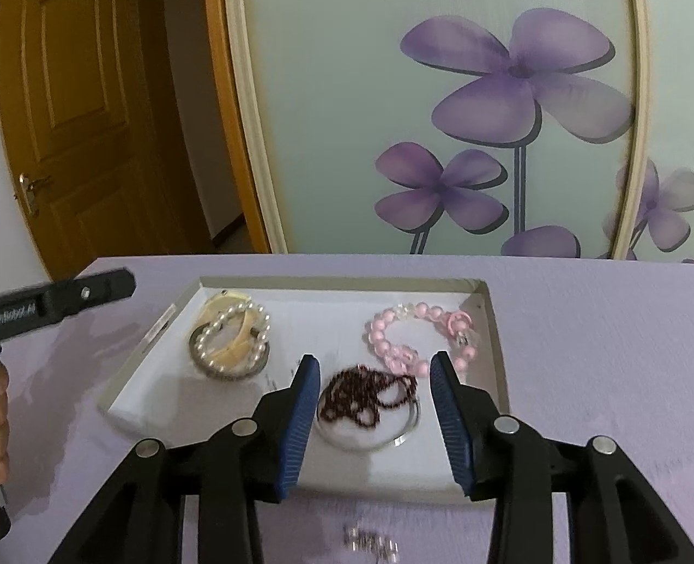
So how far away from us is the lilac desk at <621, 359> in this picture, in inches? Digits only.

7.8

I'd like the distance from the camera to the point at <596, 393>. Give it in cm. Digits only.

18.3

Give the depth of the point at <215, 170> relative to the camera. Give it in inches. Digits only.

81.8

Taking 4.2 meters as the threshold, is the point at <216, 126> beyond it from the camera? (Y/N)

N

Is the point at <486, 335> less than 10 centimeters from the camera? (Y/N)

N

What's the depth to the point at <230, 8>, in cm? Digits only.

49.1

